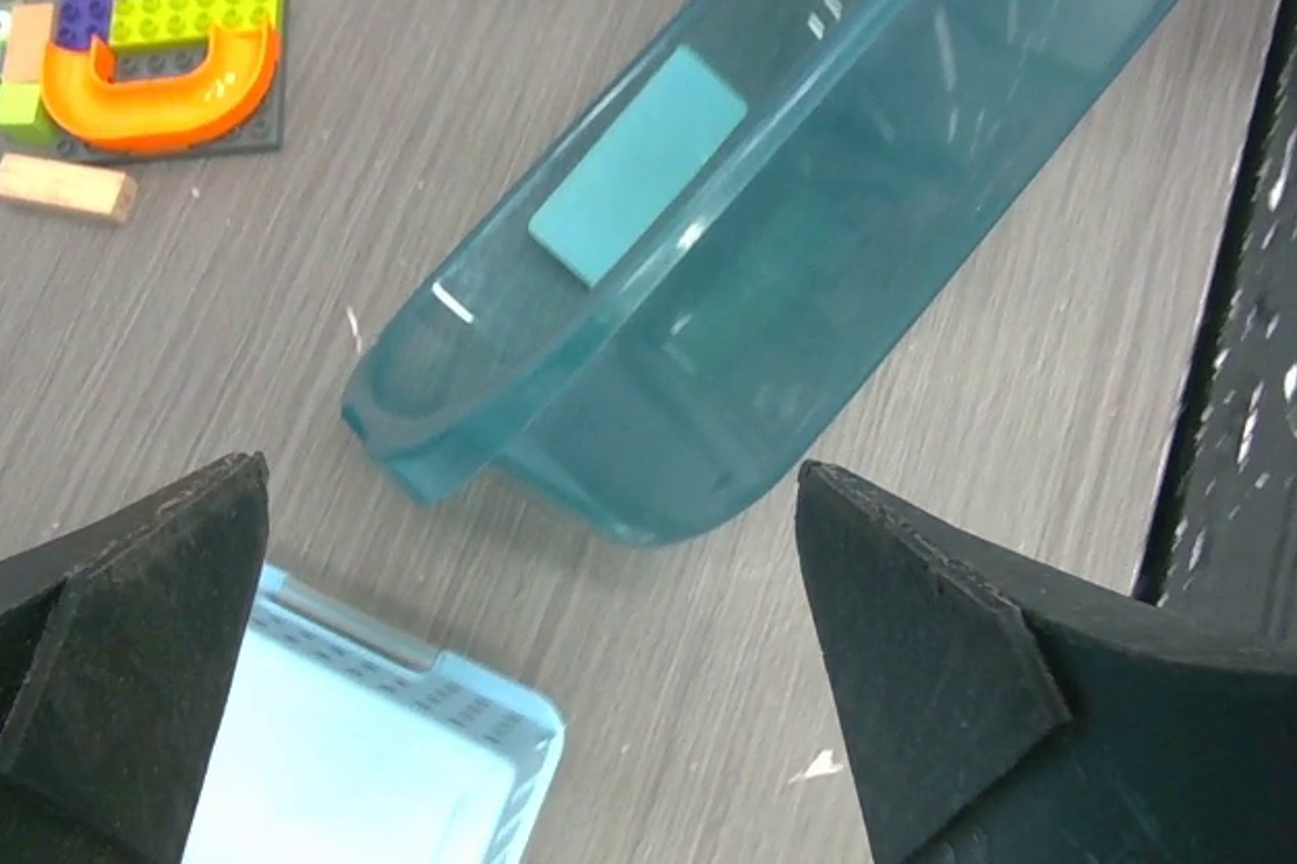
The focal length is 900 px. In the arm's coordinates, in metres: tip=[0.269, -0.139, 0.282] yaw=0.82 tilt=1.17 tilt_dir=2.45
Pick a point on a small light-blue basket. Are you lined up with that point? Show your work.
Small light-blue basket: pixel (388, 751)
Spot straight below the gripper: (621, 585)
Gap right in the image ~ -0.079 m
Gap up in the image ~ -0.062 m
Image right, in the arm's axes = (cos(yaw), sin(yaw)) = (cos(0.82), sin(0.82)) = (0.682, 0.731)
Image up, in the arm's axes = (-sin(yaw), cos(yaw)) = (-0.731, 0.682)
Move = gap right * image right + gap up * image up = -0.079 * (0.682, 0.731) + (-0.062) * (-0.731, 0.682) = (-0.009, -0.100) m
Target = tip + move = (0.269, -0.139) + (-0.009, -0.100) = (0.260, -0.239) m
Length of the move = sqrt((-0.009)**2 + (-0.100)**2) = 0.100 m
Lined up (within 0.02 m)? 0.100 >= 0.02, so no
